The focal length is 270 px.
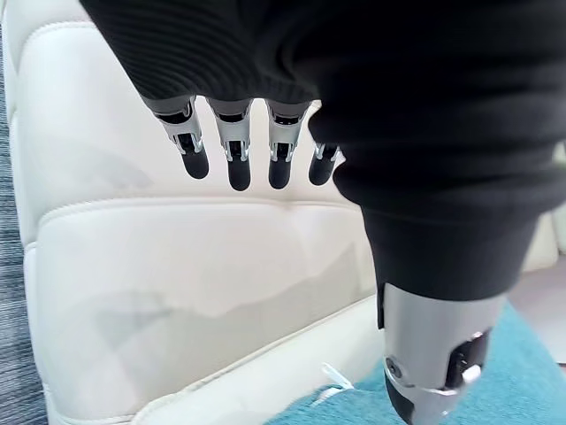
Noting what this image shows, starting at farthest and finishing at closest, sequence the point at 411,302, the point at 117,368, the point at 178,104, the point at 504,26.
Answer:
1. the point at 117,368
2. the point at 178,104
3. the point at 411,302
4. the point at 504,26

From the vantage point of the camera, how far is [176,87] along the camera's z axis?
3.46 inches

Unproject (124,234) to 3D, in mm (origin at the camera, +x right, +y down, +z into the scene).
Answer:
(-140, 11, 226)

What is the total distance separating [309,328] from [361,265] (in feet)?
0.451

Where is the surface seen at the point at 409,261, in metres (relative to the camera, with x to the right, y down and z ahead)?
(0.029, 0.010, 0.066)

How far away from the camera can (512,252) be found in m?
0.061

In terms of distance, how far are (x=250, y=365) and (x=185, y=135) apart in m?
0.219

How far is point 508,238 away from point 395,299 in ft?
0.105

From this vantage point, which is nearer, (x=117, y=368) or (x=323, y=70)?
(x=323, y=70)

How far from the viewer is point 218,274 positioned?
0.256 meters

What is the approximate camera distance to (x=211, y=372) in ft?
0.799

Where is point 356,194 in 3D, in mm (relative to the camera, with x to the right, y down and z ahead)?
(17, -7, 69)

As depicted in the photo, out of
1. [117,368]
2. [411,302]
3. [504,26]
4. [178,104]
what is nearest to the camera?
[504,26]

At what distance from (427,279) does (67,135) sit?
0.970 ft

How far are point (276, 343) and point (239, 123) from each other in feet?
0.764

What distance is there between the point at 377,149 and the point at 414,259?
28 millimetres

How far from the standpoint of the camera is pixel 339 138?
0.065 m

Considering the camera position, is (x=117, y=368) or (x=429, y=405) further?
(x=117, y=368)

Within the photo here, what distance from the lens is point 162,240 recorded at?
0.235 meters

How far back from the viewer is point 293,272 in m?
0.317

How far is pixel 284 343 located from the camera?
0.289 meters

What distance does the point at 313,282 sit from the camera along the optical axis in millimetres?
337
